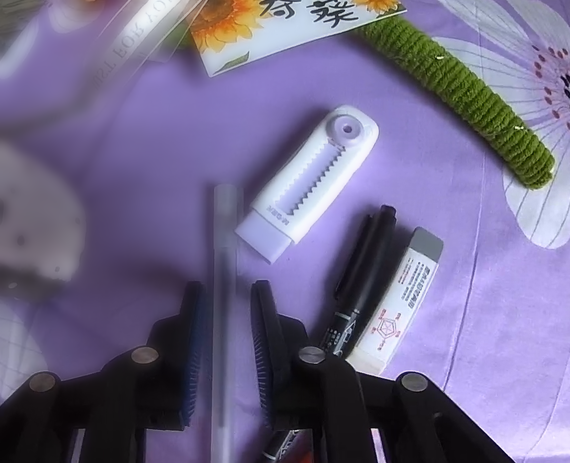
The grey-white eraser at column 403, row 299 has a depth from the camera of 0.122 m.
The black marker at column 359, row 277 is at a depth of 0.127 m.
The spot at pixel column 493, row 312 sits 0.128 m from the camera.
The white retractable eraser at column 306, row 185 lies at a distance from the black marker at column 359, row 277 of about 0.042 m.
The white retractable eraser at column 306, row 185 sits 0.136 m from the camera.
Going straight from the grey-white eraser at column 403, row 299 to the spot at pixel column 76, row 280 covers 0.144 m.
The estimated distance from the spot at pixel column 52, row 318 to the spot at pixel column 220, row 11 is 0.178 m.
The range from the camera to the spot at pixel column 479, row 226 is 0.138 m.
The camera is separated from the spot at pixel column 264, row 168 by 0.150 m.
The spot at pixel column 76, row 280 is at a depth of 0.139 m.
